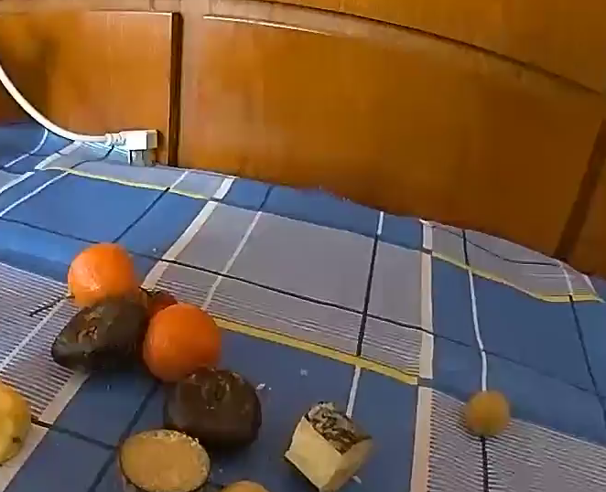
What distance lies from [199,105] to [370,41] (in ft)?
0.546

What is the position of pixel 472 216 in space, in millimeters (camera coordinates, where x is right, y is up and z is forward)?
(159, 34, 514)

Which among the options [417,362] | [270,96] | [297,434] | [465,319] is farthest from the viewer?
[270,96]

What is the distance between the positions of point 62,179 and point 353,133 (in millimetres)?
254

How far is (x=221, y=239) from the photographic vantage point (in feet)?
1.309

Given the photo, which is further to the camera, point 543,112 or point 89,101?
point 89,101

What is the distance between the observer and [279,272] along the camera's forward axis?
372 mm

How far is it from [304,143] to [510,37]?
212 millimetres

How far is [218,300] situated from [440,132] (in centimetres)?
27.1

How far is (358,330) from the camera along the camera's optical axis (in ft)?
1.092

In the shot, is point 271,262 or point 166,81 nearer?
point 271,262

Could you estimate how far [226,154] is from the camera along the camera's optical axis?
0.529 meters

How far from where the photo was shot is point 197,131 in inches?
20.65

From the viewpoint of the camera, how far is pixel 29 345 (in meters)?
0.265

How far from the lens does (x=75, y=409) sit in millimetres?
234

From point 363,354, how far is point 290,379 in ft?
0.169

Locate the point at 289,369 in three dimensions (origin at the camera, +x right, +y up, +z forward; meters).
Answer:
(-0.007, -0.064, 0.289)

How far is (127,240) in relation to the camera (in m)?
0.372

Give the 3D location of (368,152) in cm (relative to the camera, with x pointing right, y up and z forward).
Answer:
(6.1, 8.6, 50.7)

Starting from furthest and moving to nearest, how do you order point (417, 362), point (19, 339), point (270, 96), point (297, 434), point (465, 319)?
point (270, 96) → point (465, 319) → point (417, 362) → point (19, 339) → point (297, 434)

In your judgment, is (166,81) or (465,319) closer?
(465,319)

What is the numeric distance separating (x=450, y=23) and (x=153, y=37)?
0.258 meters

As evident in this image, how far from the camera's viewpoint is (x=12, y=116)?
53.4 centimetres
